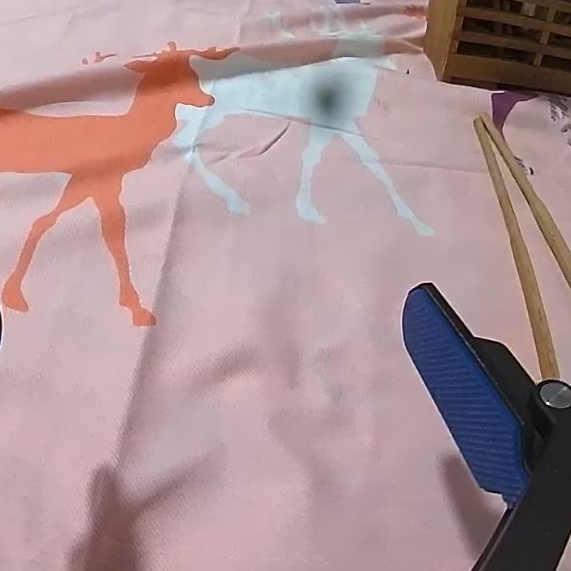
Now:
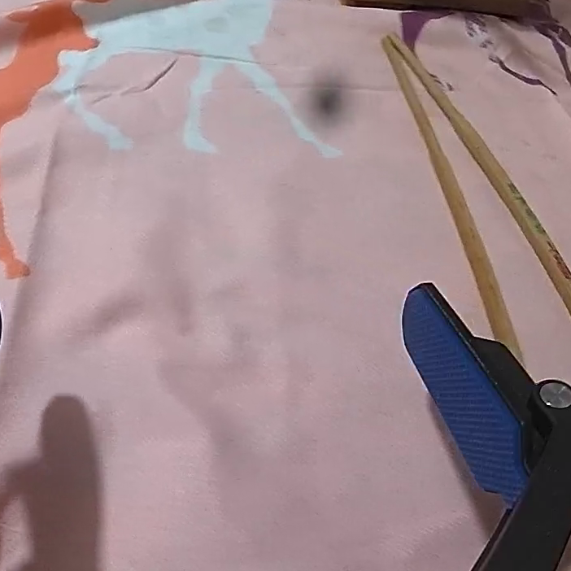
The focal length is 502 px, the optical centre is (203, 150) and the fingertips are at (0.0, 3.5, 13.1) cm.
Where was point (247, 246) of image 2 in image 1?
[349, 315]
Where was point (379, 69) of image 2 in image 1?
[470, 150]
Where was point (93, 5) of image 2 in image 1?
[209, 61]
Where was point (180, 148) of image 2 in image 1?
[293, 216]
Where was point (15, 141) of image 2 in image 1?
[138, 193]
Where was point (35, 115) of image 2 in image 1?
[156, 168]
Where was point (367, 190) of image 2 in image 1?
[454, 269]
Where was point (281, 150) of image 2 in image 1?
[382, 226]
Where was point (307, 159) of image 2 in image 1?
[404, 236]
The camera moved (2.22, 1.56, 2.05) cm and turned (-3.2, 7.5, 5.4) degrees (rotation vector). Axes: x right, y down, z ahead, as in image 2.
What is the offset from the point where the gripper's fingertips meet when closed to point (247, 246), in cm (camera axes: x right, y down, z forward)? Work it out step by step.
In image 1: (349, 315)
Lens distortion: too large to triangulate
Depth ≈ 16.6 cm
Right of the camera = (x − centre x) × depth ÷ focal length = (247 − 203) × 16.6 ÷ 502 = 1.5 cm
Down from the camera = (y − centre y) × depth ÷ focal length = (246 − 150) × 16.6 ÷ 502 = 3.2 cm
Offset = (right, down, depth) − fingertips = (1.5, 3.2, 16.6) − (0.0, 3.5, 13.1) = (1.5, -0.3, 3.5) cm
Between the fingers? no
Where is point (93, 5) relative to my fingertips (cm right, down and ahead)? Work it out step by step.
In image 1: (209, 61)
Lens distortion: too large to triangulate
Depth ≈ 28.2 cm
Right of the camera ≈ -6.5 cm
Down from the camera ≈ -8.6 cm
Offset = (right, down, depth) − fingertips = (-6.5, -8.6, 28.2) − (0.0, 3.5, 13.1) = (-6.5, -12.1, 15.1) cm
Between the fingers? no
